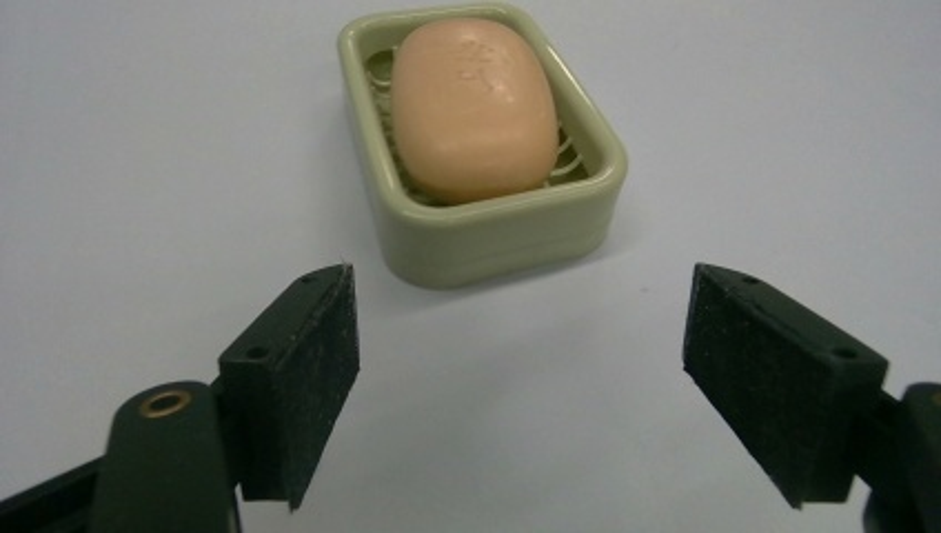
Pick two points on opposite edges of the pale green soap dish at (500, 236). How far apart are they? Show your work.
Real span ≈ 8.8 cm
Opposite edges: (360, 164), (596, 108)
Span in pixels = √((596 − 360)² + (164 − 108)²) = 243 px
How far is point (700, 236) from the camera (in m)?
0.185
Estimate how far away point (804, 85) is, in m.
0.244
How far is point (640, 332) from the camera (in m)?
0.160
